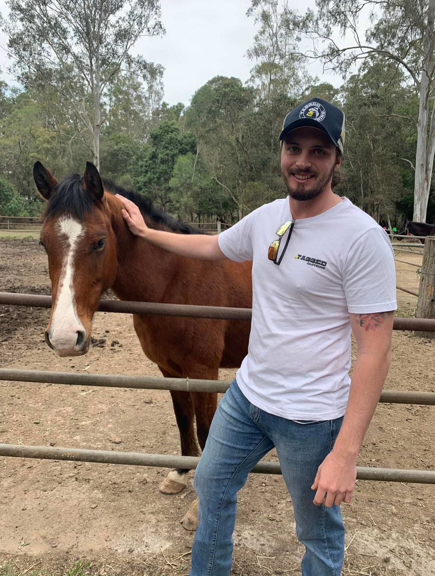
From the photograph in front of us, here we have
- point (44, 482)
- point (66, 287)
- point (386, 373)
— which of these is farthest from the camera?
point (44, 482)

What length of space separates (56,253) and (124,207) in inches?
25.0

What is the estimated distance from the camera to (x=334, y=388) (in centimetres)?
131

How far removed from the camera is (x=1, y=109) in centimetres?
4581

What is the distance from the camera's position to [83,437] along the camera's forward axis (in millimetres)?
3533

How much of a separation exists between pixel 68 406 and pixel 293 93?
1378 inches

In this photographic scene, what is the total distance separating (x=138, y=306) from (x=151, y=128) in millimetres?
58253

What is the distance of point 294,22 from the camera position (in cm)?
2244

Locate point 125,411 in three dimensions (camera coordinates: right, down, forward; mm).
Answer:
(-1015, 1359, 4094)

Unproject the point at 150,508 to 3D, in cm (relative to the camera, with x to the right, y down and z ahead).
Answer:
(-49, 160, 271)

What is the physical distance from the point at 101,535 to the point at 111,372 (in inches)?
105

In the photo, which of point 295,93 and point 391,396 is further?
point 295,93

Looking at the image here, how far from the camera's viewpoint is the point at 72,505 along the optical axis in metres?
2.68

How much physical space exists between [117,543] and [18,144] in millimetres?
41306

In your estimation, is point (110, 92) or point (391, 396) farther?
point (110, 92)

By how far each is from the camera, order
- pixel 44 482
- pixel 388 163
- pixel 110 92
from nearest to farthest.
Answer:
pixel 44 482, pixel 388 163, pixel 110 92

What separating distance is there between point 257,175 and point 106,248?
28.0 m

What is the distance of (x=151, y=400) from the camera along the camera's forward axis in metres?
4.38

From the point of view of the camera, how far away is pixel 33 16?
2152 centimetres

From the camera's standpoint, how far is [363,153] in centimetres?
2695

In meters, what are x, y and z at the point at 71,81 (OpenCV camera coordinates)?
(-9.25, -13.07, 23.48)

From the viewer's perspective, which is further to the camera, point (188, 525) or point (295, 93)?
point (295, 93)

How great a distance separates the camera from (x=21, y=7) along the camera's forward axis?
21.2 meters
